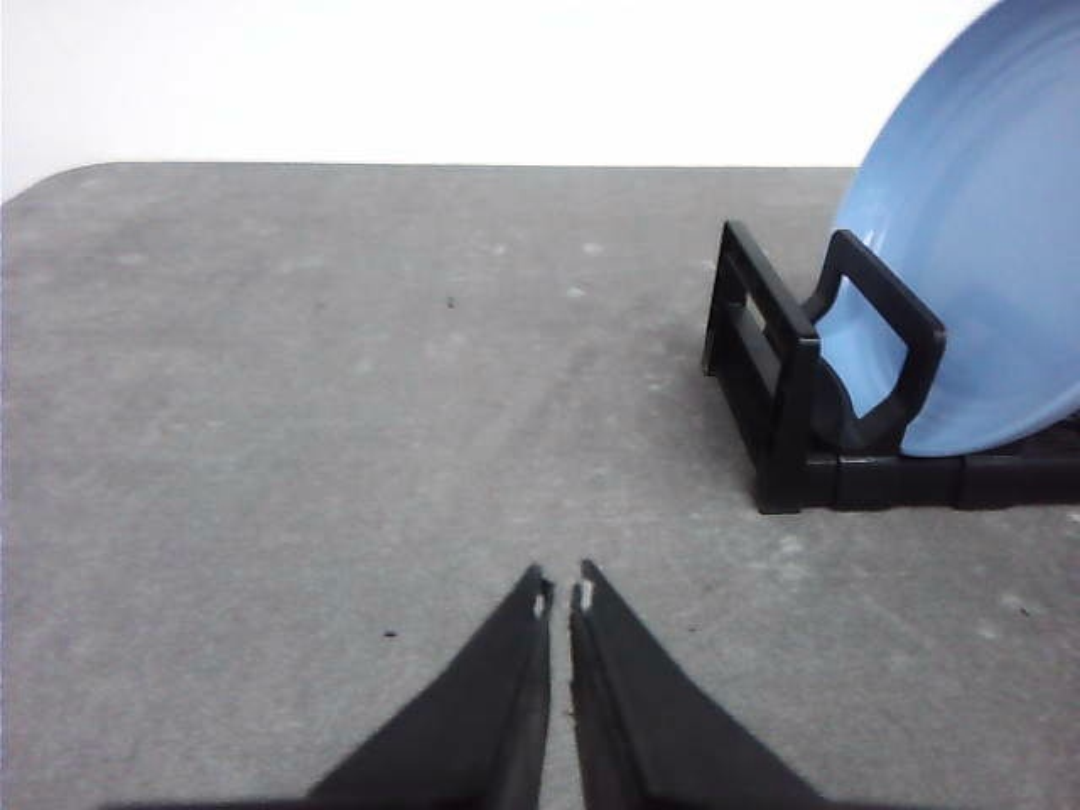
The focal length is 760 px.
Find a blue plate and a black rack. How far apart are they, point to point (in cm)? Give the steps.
Blue plate: at (962, 198), depth ≈ 35.7 cm
Black rack: at (819, 456), depth ≈ 30.8 cm
Difference across the image ≈ 14.2 cm
Depth difference = 35.7 − 30.8 = 4.9 cm
Total distance = √(difference across the image² + depth difference²) = √(14.2² + 4.9²) = 15.0 cm
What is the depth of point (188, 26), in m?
0.627
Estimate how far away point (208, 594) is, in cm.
26.8
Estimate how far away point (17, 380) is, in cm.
38.0
